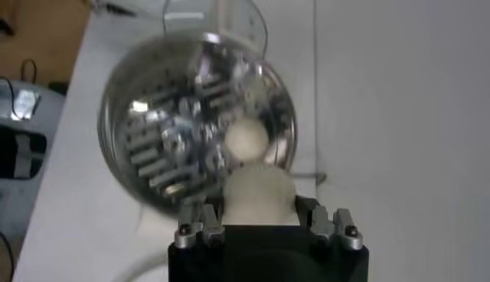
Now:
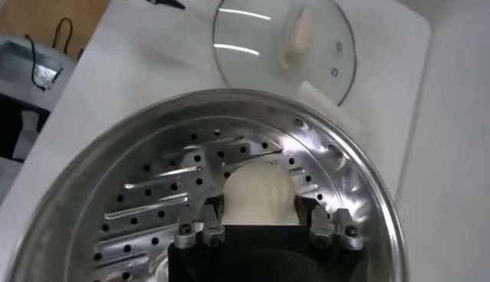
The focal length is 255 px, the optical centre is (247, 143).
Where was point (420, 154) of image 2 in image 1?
[324, 79]
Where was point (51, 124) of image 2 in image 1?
[66, 104]
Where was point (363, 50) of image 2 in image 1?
[269, 20]
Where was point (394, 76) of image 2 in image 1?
[296, 33]
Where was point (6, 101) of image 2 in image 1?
[0, 128]
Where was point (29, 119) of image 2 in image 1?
[22, 141]
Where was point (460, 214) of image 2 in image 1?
[363, 115]
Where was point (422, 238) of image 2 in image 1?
[340, 134]
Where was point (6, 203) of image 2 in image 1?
[49, 158]
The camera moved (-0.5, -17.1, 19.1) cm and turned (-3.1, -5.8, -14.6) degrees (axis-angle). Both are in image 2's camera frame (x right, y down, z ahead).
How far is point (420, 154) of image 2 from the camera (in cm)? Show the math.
In image 1: (324, 79)
Lens distortion: small
Without the rotation = (324, 79) rotated by (3.1, 5.8, 14.6) degrees = (371, 88)
Shift in y = 88 - 154 = -66 px
Pixels from centre = 88 - 143 = -55 px
Depth = (focal length × move down - pixels from centre × move ahead) / shift = (255 × (-17.1) - (-55) × 19.1) / (-66) = (-4360.5 - (-1050.5)) / (-66) = -3310 / (-66) = 50.2 cm
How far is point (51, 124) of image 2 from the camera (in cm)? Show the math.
In image 1: (66, 104)
Lens distortion: small
Without the rotation = (66, 104) rotated by (3.1, 5.8, 14.6) degrees = (116, 53)
Shift in y = 53 - 124 = -71 px
Pixels from centre = 53 - 143 = -90 px
Depth = (focal length × move down - pixels from centre × move ahead) / shift = (255 × (-17.1) - (-90) × 19.1) / (-71) = (-4360.5 - (-1719)) / (-71) = -2641.5 / (-71) = 37.2 cm
